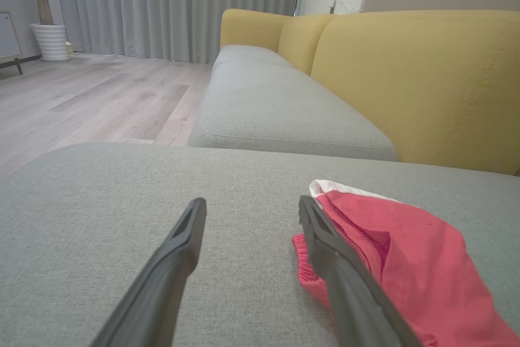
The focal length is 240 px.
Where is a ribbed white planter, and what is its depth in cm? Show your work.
Location: (50, 34)
Edges: (38, 44), (66, 40)
Apparent size = sqrt((66 - 38)^2 + (44 - 40)^2) = 28 px
Actual size: about 28.5 cm
Depth = focal length * actual size / apparent size = 240 * 28.5 / 28 = 244.3 cm
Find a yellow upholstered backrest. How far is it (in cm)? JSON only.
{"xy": [446, 73], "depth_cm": 54.5}
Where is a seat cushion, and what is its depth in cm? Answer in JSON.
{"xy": [268, 111], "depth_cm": 64.7}
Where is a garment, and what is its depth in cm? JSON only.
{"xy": [412, 230], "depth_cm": 19.5}
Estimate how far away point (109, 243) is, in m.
0.217
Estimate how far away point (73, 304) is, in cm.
17.0
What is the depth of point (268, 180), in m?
0.330
